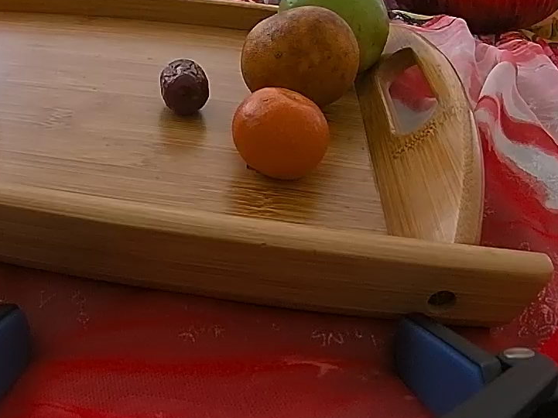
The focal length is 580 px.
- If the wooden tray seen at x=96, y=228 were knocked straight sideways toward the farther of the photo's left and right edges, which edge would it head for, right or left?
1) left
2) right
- 2
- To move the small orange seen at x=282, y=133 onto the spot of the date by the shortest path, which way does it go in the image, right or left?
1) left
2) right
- 1
